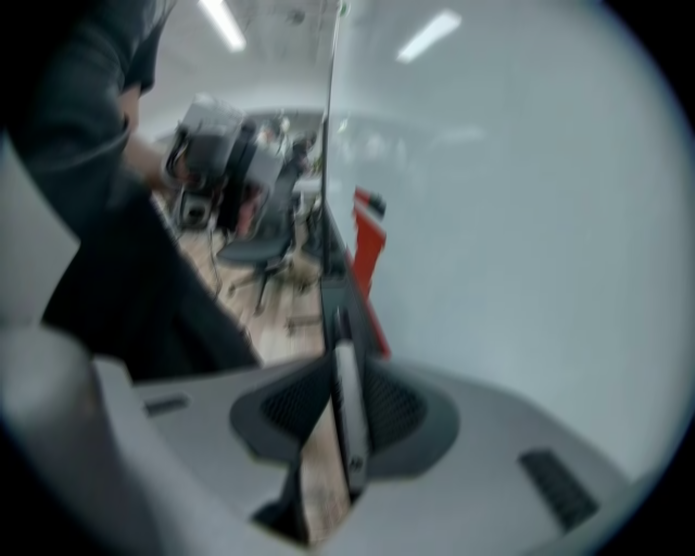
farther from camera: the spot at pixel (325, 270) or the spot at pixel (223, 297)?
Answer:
spot at pixel (223, 297)
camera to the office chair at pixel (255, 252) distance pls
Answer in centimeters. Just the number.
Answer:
105.9
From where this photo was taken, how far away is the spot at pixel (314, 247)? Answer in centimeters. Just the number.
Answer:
121.3
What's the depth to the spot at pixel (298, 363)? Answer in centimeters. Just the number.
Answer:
8.6
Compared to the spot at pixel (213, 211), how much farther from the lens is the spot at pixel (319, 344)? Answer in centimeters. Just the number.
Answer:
94.1
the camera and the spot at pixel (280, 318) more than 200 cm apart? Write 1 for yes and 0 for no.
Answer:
0
